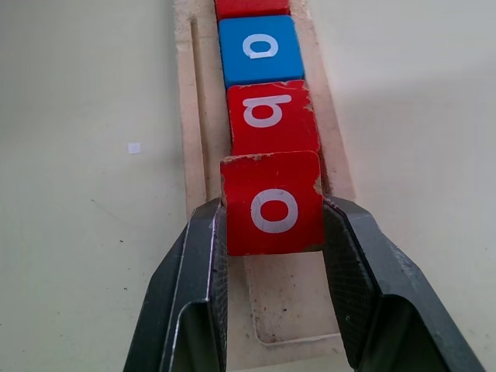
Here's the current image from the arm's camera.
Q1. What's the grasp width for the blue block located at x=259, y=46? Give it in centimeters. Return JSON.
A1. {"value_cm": 3.1}

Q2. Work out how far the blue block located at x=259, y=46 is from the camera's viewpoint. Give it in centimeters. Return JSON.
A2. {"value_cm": 12.3}

